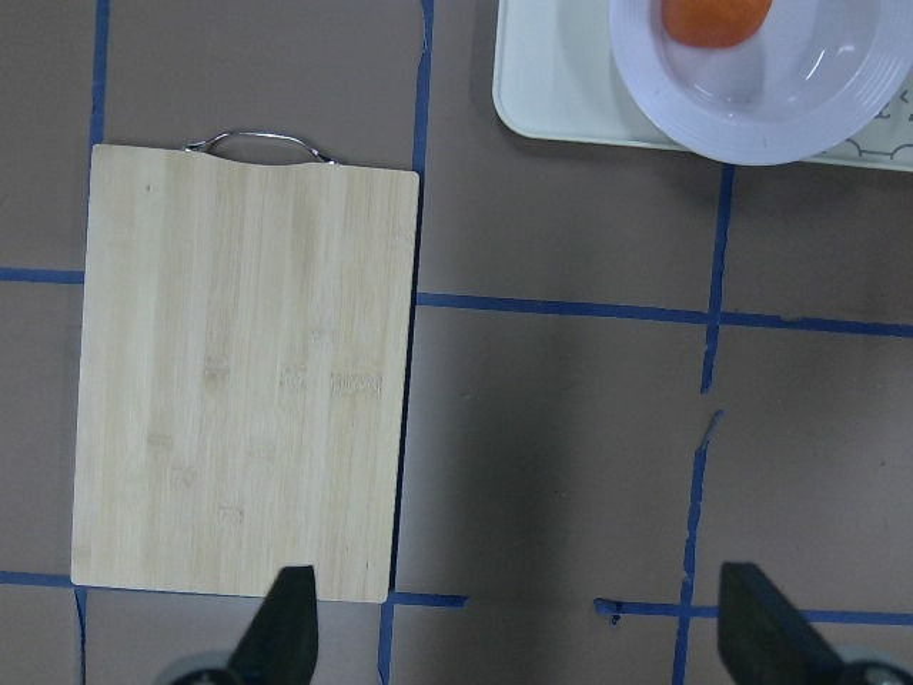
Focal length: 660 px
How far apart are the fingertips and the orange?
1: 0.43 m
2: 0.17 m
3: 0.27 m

1

